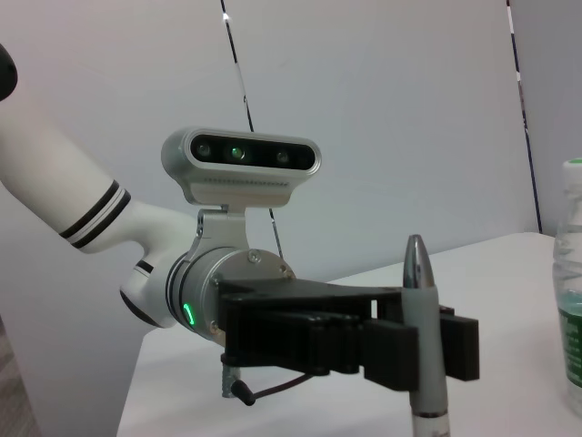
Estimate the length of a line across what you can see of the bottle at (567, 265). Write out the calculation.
Physical size ≈ 15.4 cm
Endpoints: (567, 161), (567, 382)
Apparent size = 382 - 161 = 221 px
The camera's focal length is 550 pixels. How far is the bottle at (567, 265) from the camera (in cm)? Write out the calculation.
Distance from the camera = focal length · physical size / apparent size = 550 · 15.4 / 221 = 38.3 cm
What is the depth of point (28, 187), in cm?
43.3
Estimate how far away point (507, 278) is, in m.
0.664
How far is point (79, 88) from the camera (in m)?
0.724
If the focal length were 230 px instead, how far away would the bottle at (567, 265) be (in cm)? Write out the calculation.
Distance from the camera = focal length · physical size / apparent size = 230 · 15.4 / 221 = 16.0 cm
